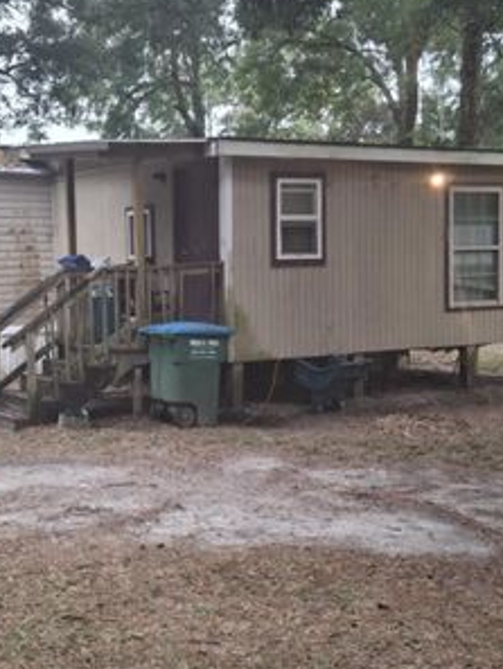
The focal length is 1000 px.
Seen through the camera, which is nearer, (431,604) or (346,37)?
(431,604)

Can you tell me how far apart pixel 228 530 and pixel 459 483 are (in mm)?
2429

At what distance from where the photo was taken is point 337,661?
13.6 ft

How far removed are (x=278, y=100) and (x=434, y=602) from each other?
2424cm

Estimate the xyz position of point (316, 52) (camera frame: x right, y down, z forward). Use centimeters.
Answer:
(170, -745, 2665)

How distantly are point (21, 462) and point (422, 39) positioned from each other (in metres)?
17.0

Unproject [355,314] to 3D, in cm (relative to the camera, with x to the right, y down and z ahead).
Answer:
(125, -25, 1237)

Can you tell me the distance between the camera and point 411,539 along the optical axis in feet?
20.2

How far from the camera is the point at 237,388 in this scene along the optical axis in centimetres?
1129

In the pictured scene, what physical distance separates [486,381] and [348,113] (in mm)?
18060

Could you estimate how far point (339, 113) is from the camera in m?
31.1

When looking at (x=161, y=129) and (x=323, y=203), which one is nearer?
(x=323, y=203)

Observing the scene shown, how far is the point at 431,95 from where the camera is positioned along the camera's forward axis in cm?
2972

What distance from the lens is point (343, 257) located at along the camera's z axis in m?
12.2

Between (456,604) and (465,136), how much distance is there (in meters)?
18.9

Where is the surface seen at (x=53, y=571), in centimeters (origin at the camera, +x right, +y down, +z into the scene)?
(-105, 126, 523)

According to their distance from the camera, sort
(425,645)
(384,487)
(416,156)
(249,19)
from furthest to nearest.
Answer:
1. (416,156)
2. (249,19)
3. (384,487)
4. (425,645)

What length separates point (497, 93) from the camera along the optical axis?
25525mm

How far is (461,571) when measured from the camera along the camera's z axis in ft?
18.1

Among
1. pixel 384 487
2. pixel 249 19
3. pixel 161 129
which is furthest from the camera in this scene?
pixel 161 129

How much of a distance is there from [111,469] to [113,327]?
3356mm

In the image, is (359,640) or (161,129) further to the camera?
(161,129)

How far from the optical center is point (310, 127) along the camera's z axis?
3282 centimetres
